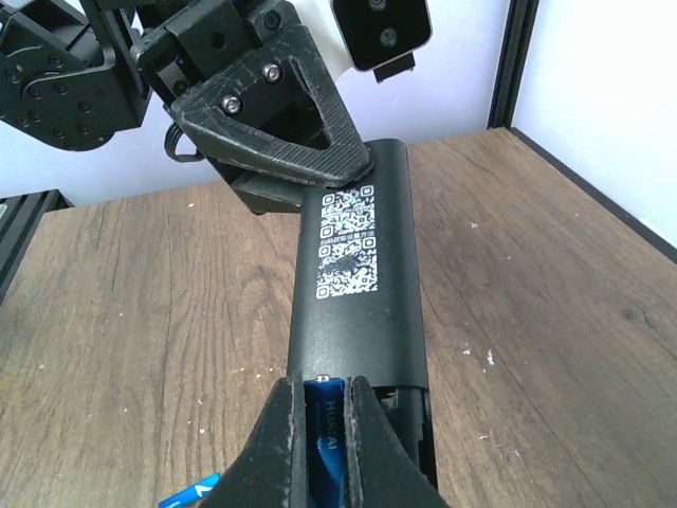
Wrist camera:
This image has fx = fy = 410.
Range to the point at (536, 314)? 38.8 centimetres
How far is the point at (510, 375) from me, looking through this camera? 34.3 centimetres
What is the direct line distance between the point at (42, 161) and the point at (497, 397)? 66.1 centimetres
